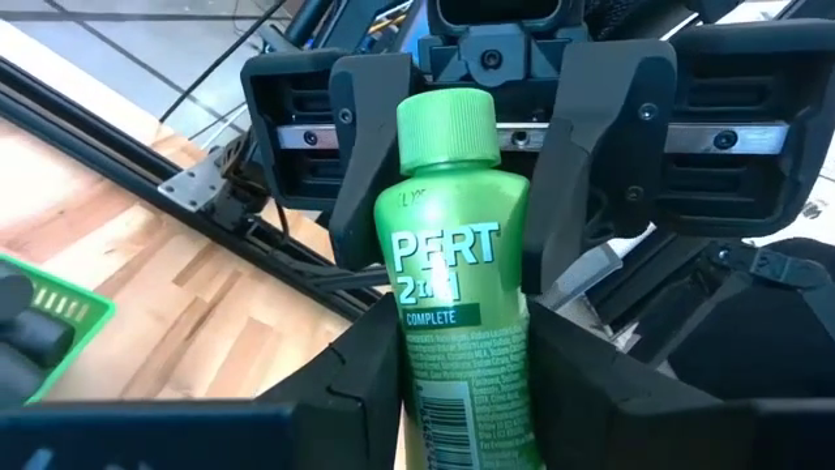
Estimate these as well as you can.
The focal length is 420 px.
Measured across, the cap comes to 2 centimeters.
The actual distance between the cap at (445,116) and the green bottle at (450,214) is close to 2 centimeters.
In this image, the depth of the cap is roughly 9 centimeters.
